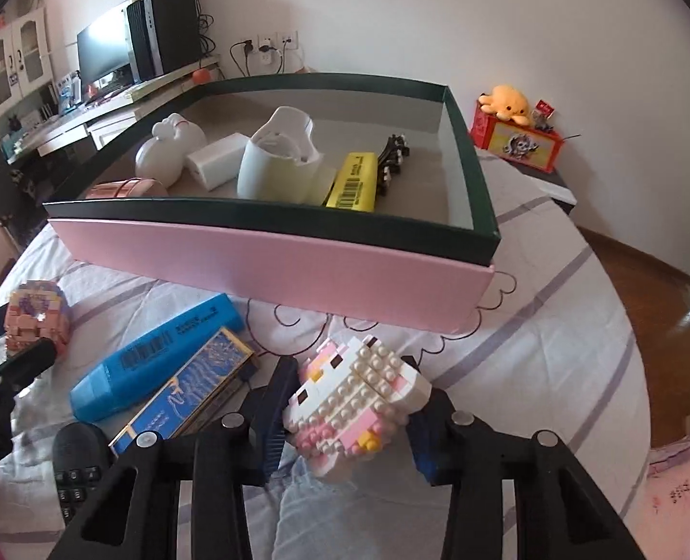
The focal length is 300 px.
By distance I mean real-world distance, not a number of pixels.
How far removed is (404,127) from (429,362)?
0.250 m

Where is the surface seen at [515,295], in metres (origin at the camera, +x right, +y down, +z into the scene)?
(0.094, 0.008, 0.145)

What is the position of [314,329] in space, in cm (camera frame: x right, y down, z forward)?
(-1.4, 2.3, 13.4)

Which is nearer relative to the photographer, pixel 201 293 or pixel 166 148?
pixel 201 293

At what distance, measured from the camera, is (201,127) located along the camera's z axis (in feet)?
0.945

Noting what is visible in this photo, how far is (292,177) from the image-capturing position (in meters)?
0.152

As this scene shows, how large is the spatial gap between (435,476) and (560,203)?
1.122 metres

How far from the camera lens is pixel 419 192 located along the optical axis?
19.9 centimetres

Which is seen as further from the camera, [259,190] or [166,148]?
[166,148]

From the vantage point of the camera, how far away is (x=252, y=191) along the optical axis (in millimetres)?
158

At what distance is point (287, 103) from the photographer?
0.278 metres

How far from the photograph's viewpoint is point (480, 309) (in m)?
0.139

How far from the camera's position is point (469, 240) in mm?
94

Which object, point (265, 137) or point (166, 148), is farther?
point (166, 148)

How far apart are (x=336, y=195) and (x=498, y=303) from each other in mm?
106

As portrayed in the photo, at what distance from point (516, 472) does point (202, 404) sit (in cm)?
11.1

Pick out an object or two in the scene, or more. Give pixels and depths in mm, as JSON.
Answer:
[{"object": "blue marker", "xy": [157, 355], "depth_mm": 111}, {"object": "blue-gold box", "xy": [187, 394], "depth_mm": 100}, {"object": "yellow marker", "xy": [353, 183], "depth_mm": 165}]

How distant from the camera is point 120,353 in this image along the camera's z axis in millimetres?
107
